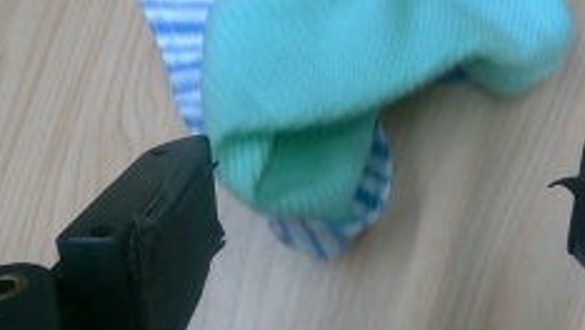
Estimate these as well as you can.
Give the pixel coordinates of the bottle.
I can't tell, because I don't see any bottle.
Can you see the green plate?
No.
Point to a blue-and-white striped cloth.
(178, 21)
